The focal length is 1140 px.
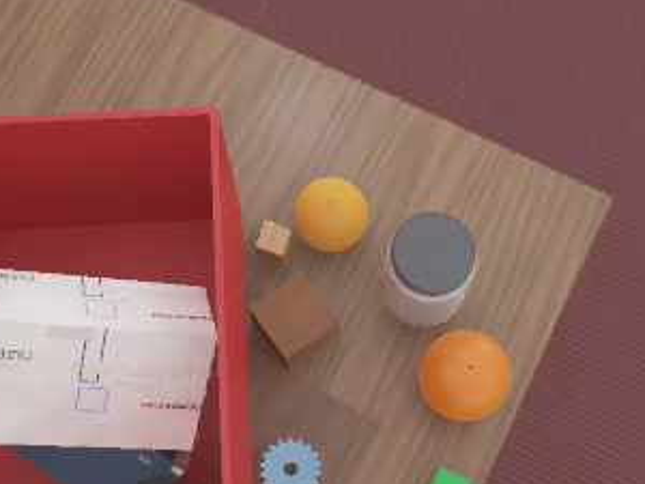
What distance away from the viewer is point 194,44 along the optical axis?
1.053m

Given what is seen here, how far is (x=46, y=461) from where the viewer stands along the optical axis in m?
0.839

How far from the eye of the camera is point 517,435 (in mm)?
1548

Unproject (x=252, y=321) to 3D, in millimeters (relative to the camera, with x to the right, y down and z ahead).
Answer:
(-59, 68, 967)

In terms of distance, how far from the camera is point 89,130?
0.808 m

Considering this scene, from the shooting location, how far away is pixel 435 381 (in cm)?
89.7

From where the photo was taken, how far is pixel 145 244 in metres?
0.992

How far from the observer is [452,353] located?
89.6cm

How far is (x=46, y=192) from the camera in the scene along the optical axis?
0.917 m

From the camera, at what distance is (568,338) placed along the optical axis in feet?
5.217
